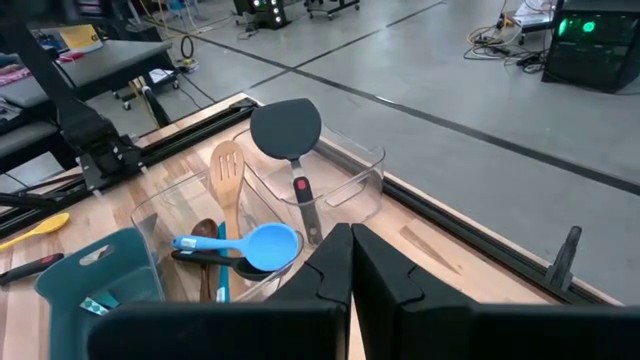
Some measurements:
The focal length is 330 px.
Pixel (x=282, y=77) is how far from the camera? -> 336.7 cm.
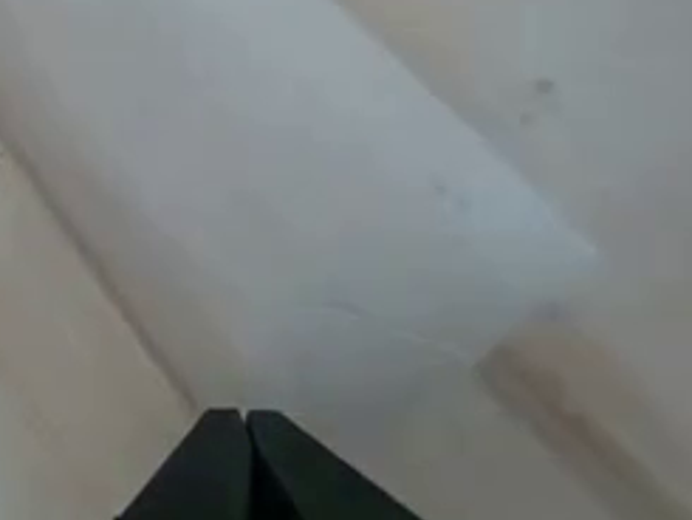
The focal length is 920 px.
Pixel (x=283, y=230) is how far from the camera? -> 11.8 cm.
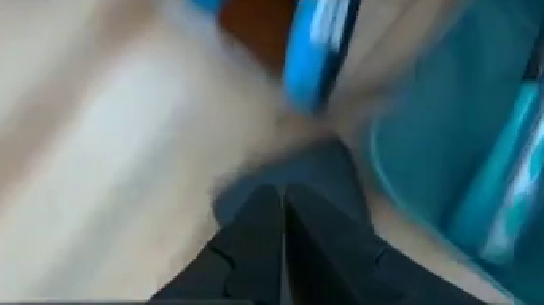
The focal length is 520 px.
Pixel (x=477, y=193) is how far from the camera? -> 30.2 cm.
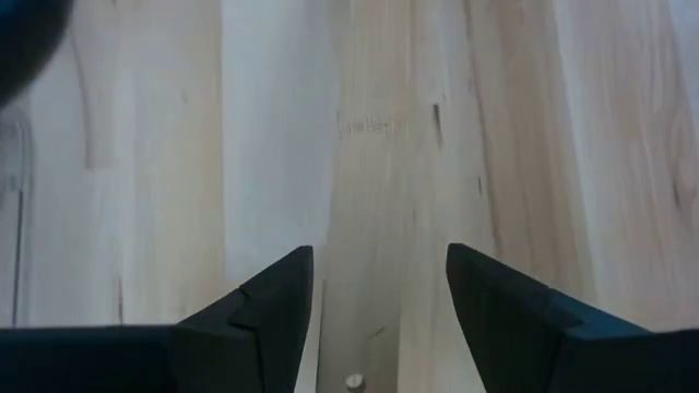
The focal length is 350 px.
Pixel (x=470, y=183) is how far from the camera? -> 12.9 cm.
